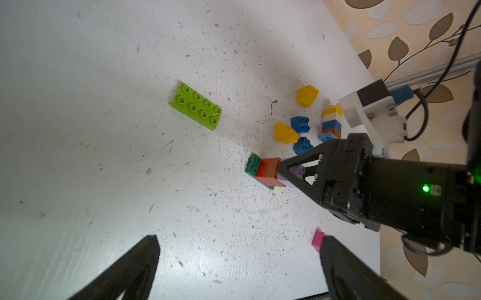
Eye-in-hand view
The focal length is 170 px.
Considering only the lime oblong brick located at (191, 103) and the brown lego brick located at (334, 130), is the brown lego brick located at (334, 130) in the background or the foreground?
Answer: the background
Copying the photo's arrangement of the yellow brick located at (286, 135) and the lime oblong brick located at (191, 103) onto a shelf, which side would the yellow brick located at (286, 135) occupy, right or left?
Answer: right
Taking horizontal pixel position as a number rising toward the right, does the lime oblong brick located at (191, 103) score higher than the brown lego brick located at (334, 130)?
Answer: no
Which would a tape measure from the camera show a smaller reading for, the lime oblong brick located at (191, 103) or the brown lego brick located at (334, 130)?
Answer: the lime oblong brick
